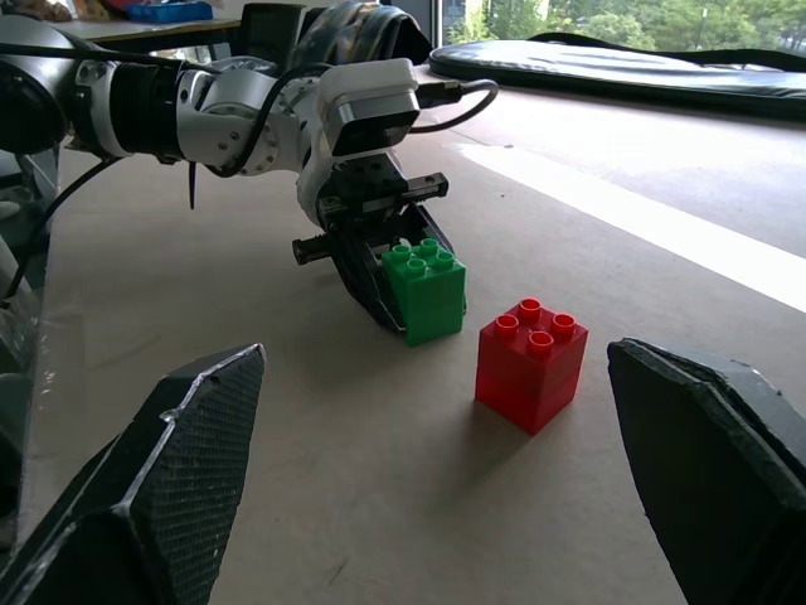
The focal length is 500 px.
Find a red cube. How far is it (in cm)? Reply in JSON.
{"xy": [533, 347], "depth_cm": 18.3}
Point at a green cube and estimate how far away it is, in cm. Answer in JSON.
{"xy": [426, 276], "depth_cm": 23.0}
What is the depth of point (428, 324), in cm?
24.5
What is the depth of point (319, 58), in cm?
111.1
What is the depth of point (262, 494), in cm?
18.0
